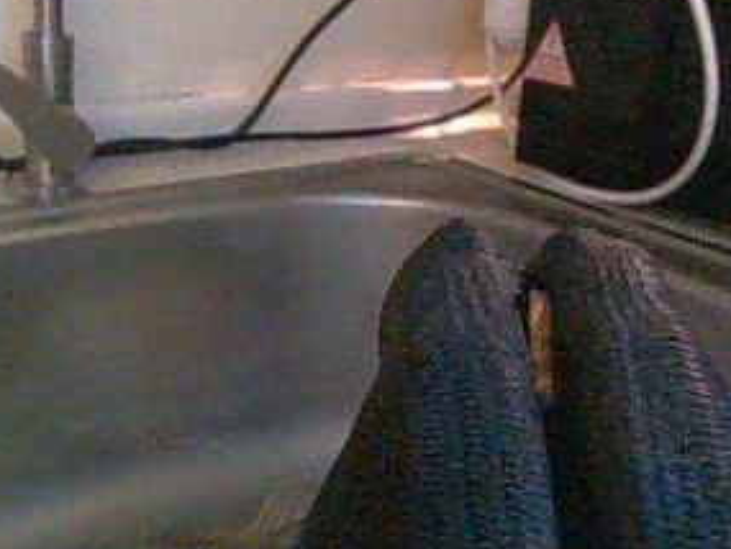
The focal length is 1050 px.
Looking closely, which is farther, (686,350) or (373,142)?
(373,142)

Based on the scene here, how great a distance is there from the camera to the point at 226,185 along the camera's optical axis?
0.63 metres

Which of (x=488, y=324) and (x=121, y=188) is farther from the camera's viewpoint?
(x=121, y=188)

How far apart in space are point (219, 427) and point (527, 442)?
585 millimetres

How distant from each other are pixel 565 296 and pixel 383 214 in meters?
0.56

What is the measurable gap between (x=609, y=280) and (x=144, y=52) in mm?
609

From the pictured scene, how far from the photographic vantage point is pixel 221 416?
63.9 cm

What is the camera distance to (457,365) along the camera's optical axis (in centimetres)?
7.3

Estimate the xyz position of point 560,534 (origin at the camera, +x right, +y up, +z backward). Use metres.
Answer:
(0.013, -0.017, -0.068)

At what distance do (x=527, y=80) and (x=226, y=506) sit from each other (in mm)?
336

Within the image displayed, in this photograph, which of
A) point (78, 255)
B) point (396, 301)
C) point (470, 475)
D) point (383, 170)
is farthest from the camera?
point (383, 170)

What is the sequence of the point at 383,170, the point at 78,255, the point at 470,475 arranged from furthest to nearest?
the point at 383,170, the point at 78,255, the point at 470,475

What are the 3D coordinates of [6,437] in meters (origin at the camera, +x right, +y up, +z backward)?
(-0.187, -0.085, -0.560)

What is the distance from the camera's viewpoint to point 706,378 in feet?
0.24

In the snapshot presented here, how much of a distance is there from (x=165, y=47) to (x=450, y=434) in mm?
629

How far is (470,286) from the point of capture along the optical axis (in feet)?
0.28

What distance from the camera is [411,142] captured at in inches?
29.69

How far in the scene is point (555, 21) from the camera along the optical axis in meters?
0.67

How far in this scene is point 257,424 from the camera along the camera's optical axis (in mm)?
650

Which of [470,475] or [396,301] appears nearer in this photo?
[470,475]

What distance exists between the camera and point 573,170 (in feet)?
2.23

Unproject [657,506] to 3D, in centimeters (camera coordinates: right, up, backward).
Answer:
(1.8, -1.4, -6.2)

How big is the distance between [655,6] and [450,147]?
0.641 feet
